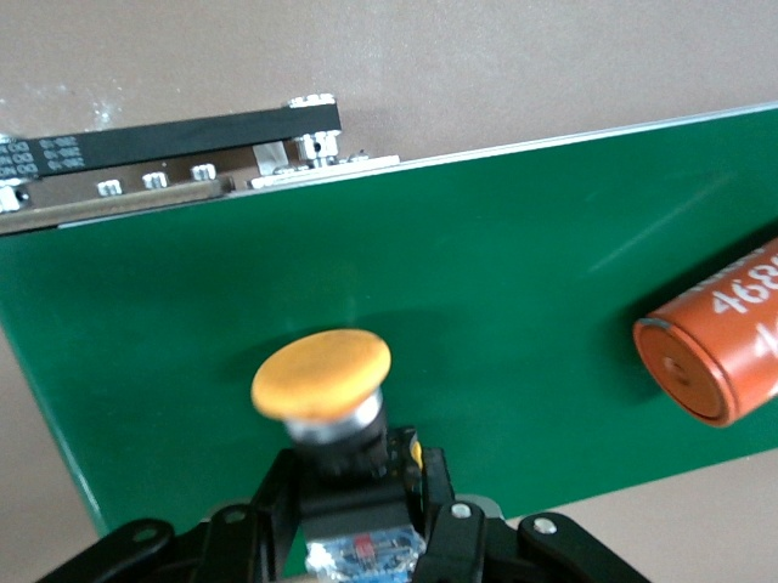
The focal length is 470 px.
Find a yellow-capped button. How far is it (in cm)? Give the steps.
Pixel: (320, 377)
Edges: (255, 375), (385, 375)
Size in pixels = 385 - 255 = 130 px
Real size ≈ 3.9 cm
Depth = focal length * real size / size in pixels = 470 * 3.9 / 130 = 14.1 cm
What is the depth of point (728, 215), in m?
0.18
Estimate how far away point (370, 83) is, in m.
0.21
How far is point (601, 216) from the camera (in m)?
0.17
